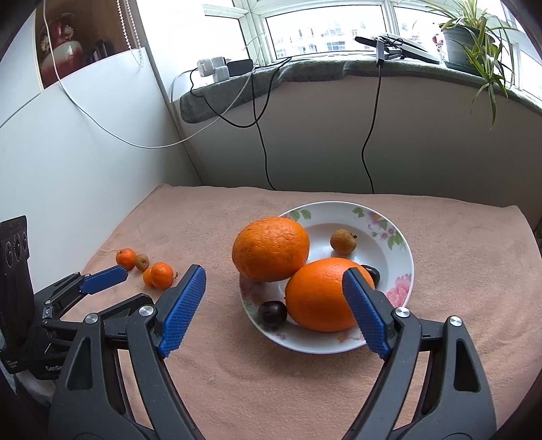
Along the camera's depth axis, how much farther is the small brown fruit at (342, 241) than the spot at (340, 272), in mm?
69 mm
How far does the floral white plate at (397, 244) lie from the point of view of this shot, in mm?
188 mm
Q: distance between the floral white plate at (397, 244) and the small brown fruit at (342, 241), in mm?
61 mm
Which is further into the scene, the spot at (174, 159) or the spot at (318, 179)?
The spot at (174, 159)
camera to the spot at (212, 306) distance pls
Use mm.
219 mm
